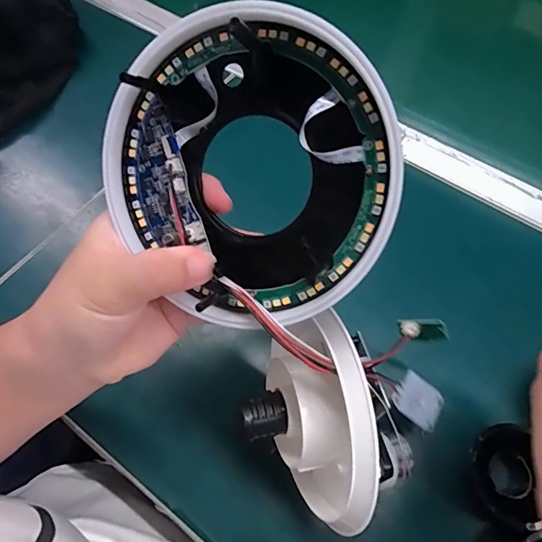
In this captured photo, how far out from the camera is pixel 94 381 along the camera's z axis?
0.23 meters

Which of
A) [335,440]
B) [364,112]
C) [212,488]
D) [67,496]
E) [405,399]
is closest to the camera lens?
[364,112]

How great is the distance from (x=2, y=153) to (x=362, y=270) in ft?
1.35

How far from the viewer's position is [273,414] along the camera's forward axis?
0.23m

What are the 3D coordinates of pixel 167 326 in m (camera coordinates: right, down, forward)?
(-0.055, 0.030, 0.234)

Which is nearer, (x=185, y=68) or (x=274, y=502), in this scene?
(x=185, y=68)

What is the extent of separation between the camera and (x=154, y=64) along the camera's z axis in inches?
7.64

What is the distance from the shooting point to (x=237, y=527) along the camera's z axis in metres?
0.29

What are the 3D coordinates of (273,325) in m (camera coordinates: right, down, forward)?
(0.001, 0.024, 0.197)

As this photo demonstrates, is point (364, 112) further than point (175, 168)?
No

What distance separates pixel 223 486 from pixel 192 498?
0.02 m

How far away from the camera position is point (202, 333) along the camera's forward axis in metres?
0.35

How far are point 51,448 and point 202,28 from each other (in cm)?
54.3

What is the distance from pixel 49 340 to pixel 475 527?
0.30 m

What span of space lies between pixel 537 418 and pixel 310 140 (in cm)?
16.1

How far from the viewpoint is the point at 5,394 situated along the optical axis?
0.744ft

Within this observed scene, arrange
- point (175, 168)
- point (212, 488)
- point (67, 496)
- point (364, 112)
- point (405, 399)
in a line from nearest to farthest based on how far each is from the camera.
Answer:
1. point (364, 112)
2. point (175, 168)
3. point (405, 399)
4. point (212, 488)
5. point (67, 496)

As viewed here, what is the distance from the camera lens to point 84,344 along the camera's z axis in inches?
8.05

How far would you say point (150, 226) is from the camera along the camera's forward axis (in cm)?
21.9

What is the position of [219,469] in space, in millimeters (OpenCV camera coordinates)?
(-36, 138, 307)

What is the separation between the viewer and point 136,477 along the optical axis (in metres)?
0.30

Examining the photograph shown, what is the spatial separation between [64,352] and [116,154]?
98mm

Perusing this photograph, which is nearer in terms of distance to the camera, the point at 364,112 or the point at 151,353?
the point at 364,112
